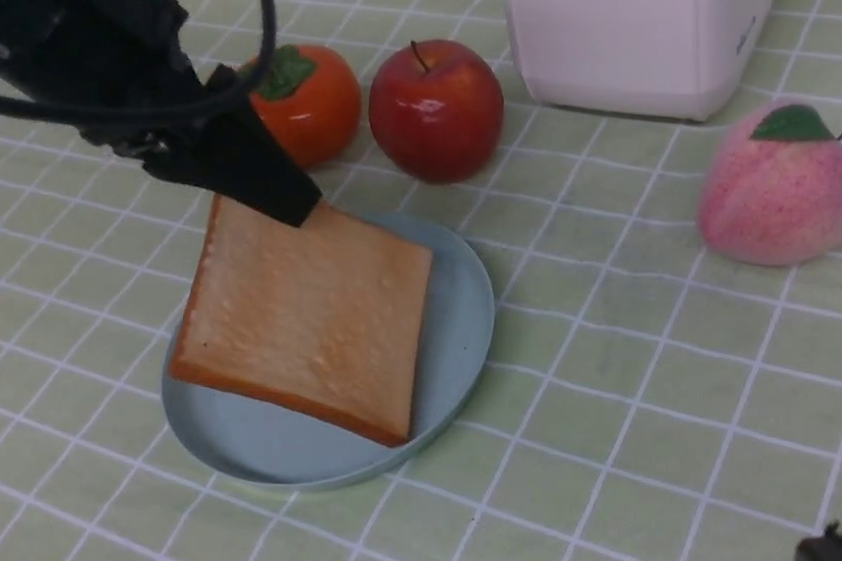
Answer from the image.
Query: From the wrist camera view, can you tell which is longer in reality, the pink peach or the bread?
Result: bread
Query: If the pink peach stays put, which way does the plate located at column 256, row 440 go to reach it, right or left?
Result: right
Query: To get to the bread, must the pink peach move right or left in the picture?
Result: left
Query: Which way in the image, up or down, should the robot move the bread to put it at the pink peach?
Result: up
